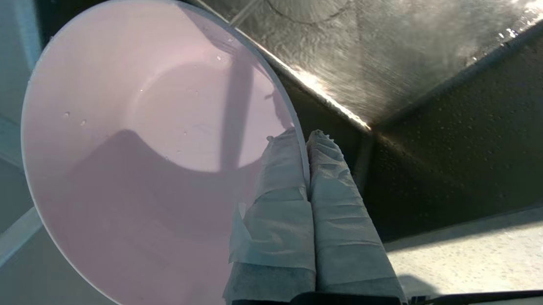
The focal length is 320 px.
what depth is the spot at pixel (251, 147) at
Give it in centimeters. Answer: 15.0 cm
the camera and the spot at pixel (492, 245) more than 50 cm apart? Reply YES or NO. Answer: NO
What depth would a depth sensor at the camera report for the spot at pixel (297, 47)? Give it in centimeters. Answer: 45.2 cm
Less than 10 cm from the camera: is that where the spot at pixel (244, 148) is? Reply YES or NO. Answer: NO
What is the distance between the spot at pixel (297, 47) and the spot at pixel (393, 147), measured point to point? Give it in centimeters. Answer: 19.5 cm
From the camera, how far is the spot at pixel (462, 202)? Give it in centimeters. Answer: 28.5 cm
